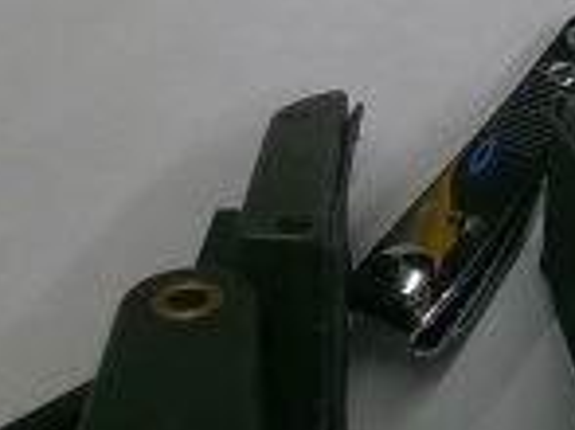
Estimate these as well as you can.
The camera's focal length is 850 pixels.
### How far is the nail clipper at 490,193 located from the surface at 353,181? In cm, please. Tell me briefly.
Just about 2.6 centimeters.

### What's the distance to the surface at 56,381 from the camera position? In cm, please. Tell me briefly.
10.6 centimeters from the camera.

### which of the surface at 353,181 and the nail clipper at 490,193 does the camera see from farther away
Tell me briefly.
It's the surface at 353,181.

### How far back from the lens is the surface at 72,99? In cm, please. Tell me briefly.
Roughly 12.1 centimeters.

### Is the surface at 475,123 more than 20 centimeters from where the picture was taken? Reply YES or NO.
NO

